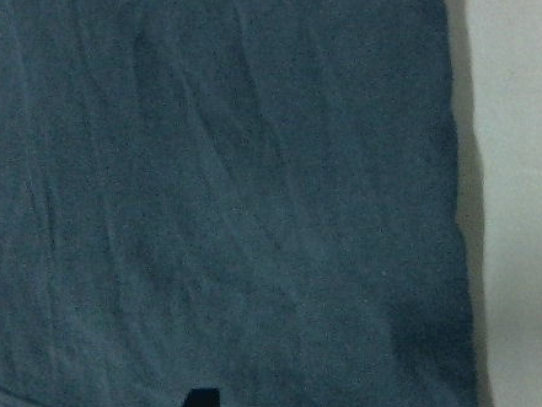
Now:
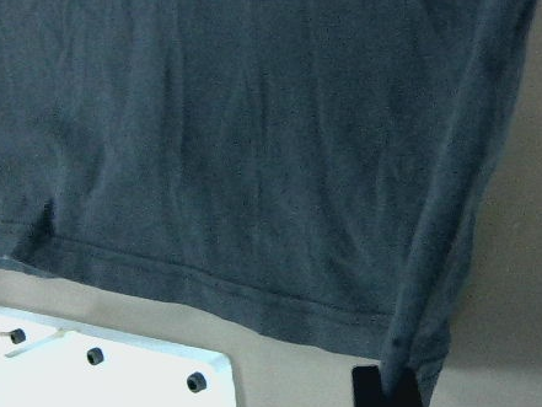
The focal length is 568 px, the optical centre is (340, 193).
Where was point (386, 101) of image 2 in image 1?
[173, 221]
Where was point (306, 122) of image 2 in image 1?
[95, 238]
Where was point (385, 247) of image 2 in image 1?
[182, 370]
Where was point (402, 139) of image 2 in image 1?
[191, 260]
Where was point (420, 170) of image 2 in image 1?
[211, 292]
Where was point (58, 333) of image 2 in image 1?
out of view
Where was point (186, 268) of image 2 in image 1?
out of view
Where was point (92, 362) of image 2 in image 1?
out of view
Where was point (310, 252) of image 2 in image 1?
[108, 373]
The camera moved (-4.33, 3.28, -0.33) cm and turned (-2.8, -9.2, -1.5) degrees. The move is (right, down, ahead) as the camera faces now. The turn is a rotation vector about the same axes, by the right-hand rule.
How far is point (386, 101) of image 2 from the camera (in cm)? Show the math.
Same point in image 1: (173, 221)
Lens distortion: small
Corrected for the turn = (173, 221) rotated by (2.8, 9.2, 1.5) degrees = (268, 190)
Shift in x = 268 - 386 = -118 px
Pixels from centre = 268 - 340 = -72 px
Depth = (focal length * move right - pixels from centre * move ahead) / shift = (568 * (-4.33) - (-72) * (-0.33)) / (-118) = (-2459.44 - 23.76) / (-118) = -2483.2 / (-118) = 21.0 cm
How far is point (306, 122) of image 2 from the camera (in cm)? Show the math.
Same point in image 1: (95, 238)
Lens distortion: small
Corrected for the turn = (95, 238) rotated by (2.8, 9.2, 1.5) degrees = (197, 204)
Shift in x = 197 - 306 = -109 px
Pixels from centre = 197 - 340 = -143 px
Depth = (focal length * move right - pixels from centre * move ahead) / shift = (568 * (-4.33) - (-143) * (-0.33)) / (-109) = (-2459.44 - 47.19) / (-109) = -2506.63 / (-109) = 23.0 cm
